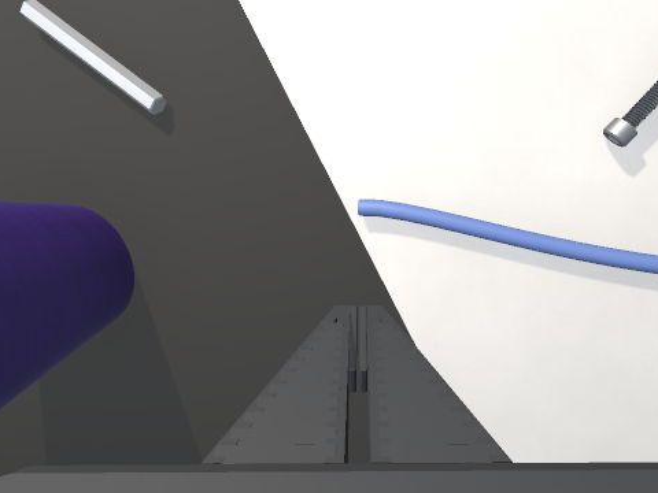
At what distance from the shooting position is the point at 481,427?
7.7 cm

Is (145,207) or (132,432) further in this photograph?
(132,432)

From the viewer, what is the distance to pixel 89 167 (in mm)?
209

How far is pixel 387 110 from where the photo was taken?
0.163m

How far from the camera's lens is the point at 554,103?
14.6 centimetres

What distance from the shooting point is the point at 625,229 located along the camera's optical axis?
0.483ft

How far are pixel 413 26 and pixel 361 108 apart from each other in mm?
35

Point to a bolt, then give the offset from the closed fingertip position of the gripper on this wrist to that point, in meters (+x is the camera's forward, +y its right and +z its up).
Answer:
[639,112], offset (0.009, 0.095, 0.065)

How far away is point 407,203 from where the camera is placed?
16.9cm

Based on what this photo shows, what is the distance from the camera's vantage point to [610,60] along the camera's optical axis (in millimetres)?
138

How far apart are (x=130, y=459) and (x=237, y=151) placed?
183 millimetres

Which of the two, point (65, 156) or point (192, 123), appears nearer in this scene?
point (192, 123)

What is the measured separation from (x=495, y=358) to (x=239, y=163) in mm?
137

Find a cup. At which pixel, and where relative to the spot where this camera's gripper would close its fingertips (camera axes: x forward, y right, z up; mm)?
(11, 301), offset (25, -112, 2)

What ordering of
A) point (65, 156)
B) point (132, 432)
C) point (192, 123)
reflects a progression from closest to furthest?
1. point (192, 123)
2. point (65, 156)
3. point (132, 432)

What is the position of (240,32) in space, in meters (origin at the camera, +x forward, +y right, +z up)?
(0.174, -0.035, 0.087)

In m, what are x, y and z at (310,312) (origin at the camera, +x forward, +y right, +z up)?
(0.193, -0.008, -0.030)

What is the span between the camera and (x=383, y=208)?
0.165 metres

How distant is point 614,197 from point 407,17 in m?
0.101
